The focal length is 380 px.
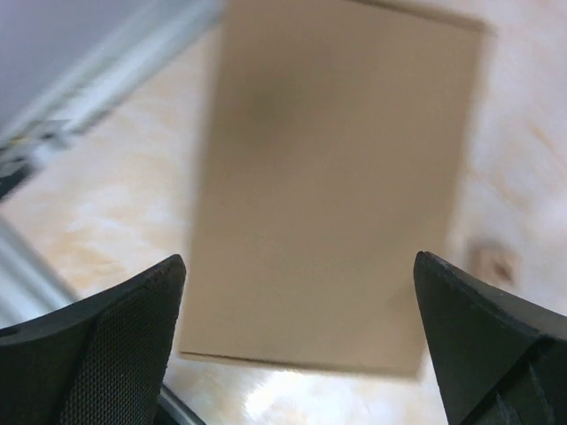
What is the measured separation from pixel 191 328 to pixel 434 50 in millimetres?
250

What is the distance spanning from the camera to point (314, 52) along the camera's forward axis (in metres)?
0.247

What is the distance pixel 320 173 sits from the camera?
0.849 feet

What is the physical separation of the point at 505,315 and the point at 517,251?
0.309m

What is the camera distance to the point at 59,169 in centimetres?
30.5

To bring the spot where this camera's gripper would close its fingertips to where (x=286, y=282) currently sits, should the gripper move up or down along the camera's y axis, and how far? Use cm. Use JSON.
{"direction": "down", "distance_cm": 2.9}

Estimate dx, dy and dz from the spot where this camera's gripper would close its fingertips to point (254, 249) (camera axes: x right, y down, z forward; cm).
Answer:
(-2.6, 0.6, 11.4)

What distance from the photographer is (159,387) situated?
123 millimetres

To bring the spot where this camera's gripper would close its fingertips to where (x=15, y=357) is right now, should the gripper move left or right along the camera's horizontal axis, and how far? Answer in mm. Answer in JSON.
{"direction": "left", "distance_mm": 50}

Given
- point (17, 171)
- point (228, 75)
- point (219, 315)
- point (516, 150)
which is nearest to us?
point (228, 75)

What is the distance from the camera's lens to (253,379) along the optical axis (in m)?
0.341

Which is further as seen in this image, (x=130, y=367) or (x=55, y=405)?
(x=130, y=367)

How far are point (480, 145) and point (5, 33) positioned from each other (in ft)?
1.199

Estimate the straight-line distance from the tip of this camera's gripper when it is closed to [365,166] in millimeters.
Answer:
131

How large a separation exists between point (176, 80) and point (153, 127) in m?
0.041

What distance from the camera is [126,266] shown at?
318mm

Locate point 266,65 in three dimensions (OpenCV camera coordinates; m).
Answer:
(-0.011, -0.095, 0.246)

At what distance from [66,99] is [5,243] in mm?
123

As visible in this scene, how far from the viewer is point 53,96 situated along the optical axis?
30.0cm

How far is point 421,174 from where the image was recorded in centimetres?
26.3

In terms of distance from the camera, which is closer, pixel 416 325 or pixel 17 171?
pixel 416 325

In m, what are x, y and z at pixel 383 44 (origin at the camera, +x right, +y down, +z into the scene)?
(0.066, -0.111, 0.249)

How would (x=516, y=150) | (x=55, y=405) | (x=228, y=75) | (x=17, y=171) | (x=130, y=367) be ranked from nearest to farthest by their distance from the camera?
(x=55, y=405)
(x=130, y=367)
(x=228, y=75)
(x=17, y=171)
(x=516, y=150)

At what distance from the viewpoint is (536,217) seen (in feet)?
1.114

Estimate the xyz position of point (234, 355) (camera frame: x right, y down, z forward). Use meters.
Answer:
(-0.034, 0.101, 0.270)

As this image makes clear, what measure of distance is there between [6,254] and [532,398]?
1.166ft

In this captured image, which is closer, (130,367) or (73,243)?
(130,367)
